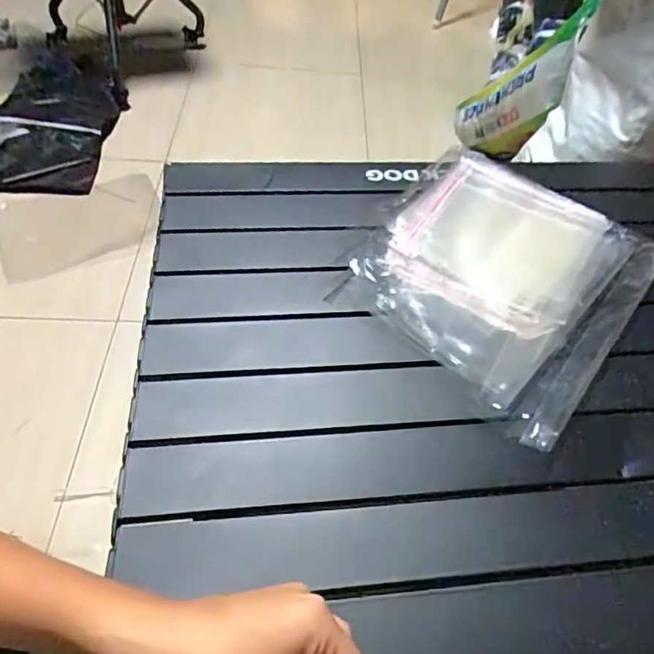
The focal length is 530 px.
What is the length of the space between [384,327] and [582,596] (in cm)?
25.3

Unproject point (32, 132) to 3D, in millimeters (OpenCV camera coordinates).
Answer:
(-698, -460, 1312)

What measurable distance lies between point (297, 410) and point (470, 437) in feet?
0.45

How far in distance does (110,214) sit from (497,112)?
0.92 metres

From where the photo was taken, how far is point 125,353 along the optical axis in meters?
1.01

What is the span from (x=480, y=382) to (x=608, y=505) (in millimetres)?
131

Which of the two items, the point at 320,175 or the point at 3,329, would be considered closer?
the point at 320,175

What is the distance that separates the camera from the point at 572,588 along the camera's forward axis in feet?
1.11

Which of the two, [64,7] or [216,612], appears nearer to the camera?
[216,612]

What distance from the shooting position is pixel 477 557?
1.151 feet

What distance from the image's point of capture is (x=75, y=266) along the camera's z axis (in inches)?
44.18

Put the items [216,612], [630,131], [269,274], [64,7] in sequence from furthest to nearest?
1. [64,7]
2. [630,131]
3. [269,274]
4. [216,612]

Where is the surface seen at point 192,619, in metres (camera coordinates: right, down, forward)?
(-0.065, 0.143, 0.255)

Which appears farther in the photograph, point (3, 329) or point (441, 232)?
point (3, 329)

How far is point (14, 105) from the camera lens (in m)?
1.37

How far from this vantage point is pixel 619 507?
38.0cm

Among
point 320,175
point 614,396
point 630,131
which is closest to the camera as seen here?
point 614,396

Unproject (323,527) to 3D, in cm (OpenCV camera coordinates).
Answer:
(-0.2, 13.9, 36.0)

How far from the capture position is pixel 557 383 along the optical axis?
0.43 metres

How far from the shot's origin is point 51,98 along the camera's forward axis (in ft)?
4.51

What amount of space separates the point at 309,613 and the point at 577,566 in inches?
7.96

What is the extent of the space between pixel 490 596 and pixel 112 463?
78.8 cm

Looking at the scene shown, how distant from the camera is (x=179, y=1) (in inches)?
64.72
